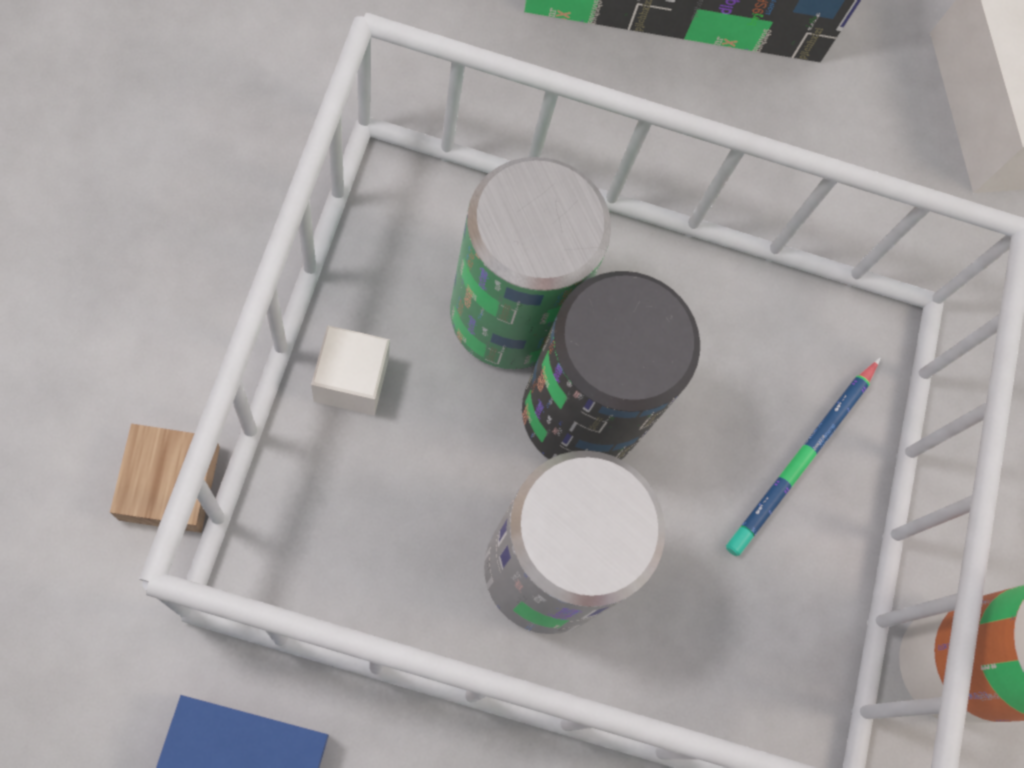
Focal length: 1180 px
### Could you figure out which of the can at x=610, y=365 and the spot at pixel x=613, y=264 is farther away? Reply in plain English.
For the can at x=610, y=365 versus the spot at pixel x=613, y=264, the deeper object is the spot at pixel x=613, y=264.

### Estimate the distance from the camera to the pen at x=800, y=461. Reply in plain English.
In this image, the depth of the pen at x=800, y=461 is roughly 631 mm.

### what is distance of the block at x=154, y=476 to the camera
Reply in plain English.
Relative to the camera, the block at x=154, y=476 sits at a depth of 576 mm.

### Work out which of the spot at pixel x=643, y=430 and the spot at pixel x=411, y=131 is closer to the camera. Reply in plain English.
In the comparison between the spot at pixel x=643, y=430 and the spot at pixel x=411, y=131, the closer to the camera is the spot at pixel x=643, y=430.

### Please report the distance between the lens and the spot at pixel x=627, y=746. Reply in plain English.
From the viewpoint of this photo, the spot at pixel x=627, y=746 is 573 mm away.

